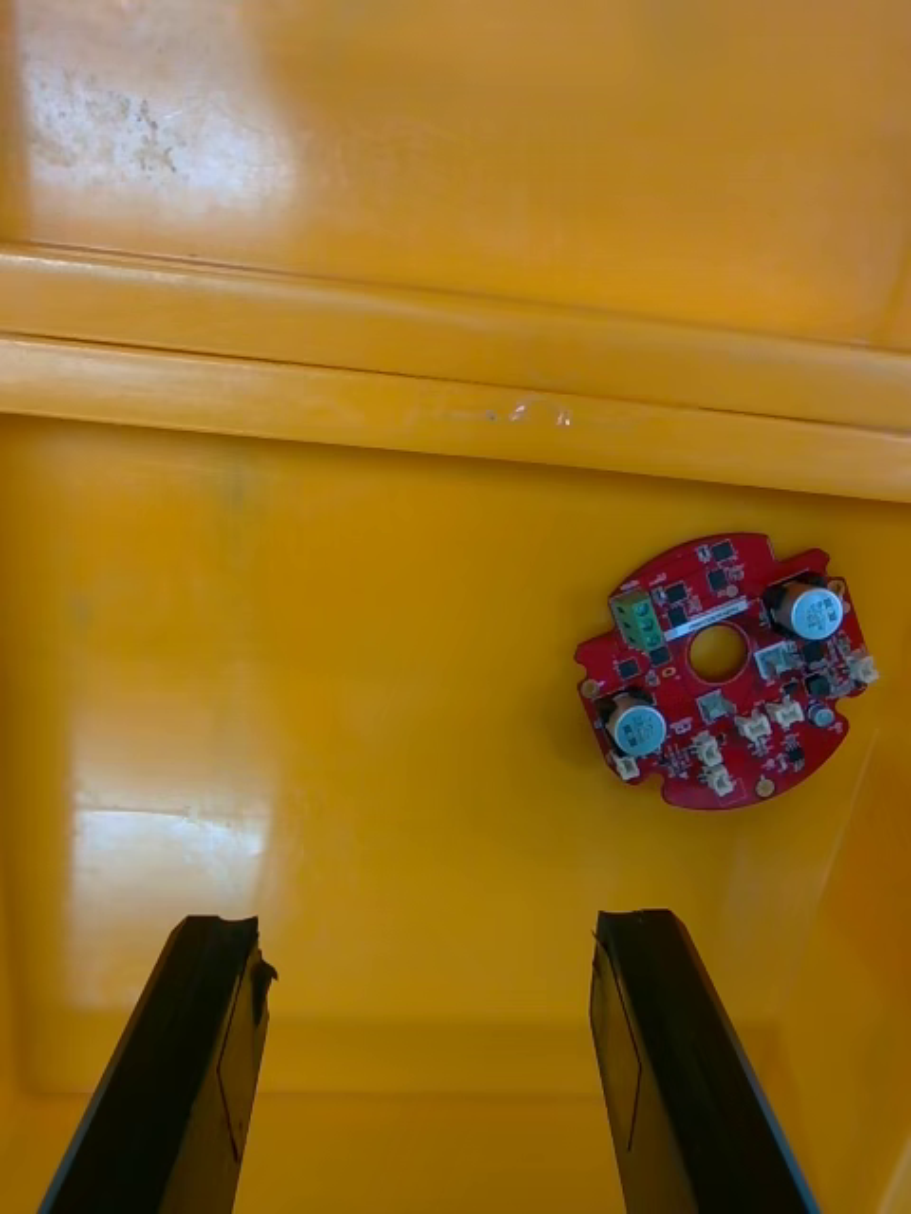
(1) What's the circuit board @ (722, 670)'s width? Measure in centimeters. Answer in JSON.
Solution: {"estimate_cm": 9}
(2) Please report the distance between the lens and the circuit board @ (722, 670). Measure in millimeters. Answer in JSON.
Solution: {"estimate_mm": 239}
